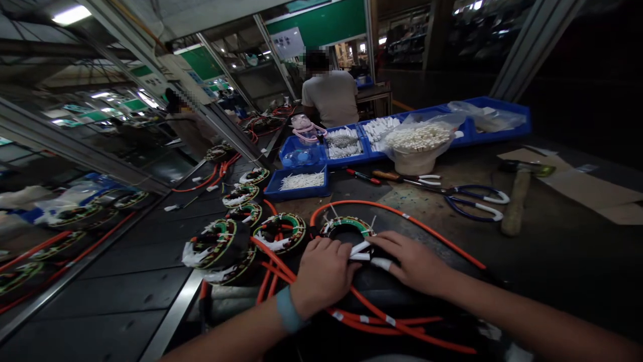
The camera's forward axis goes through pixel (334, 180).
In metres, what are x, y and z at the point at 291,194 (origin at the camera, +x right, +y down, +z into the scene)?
(-0.131, 0.059, 0.483)

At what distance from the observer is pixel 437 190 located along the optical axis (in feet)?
1.32

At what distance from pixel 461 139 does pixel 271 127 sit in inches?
48.41

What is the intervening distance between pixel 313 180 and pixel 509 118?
2.096 feet

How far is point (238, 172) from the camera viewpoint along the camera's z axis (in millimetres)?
814

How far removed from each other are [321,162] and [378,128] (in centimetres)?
26.6

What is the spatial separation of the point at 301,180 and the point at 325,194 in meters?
0.12

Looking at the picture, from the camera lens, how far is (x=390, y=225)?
36.7 centimetres

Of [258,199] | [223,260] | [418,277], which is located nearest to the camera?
[418,277]

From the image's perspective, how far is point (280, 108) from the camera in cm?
176.5

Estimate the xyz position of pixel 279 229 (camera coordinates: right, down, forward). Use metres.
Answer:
(-0.143, 0.173, 0.416)

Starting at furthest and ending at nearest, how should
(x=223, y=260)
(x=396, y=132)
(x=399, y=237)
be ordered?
(x=396, y=132) → (x=223, y=260) → (x=399, y=237)

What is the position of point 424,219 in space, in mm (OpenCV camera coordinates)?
(206, 119, 357)

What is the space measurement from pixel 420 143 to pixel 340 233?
1.101 ft

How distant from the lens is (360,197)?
0.46m

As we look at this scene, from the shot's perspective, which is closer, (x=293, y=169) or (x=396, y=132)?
(x=396, y=132)

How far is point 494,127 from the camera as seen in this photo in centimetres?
48.2

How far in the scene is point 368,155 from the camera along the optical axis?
20.92 inches

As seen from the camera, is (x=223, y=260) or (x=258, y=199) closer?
(x=223, y=260)

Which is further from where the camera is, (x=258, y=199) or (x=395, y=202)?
(x=258, y=199)

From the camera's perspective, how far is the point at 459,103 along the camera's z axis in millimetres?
573

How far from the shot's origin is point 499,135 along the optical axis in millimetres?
483

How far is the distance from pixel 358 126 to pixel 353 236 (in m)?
0.52
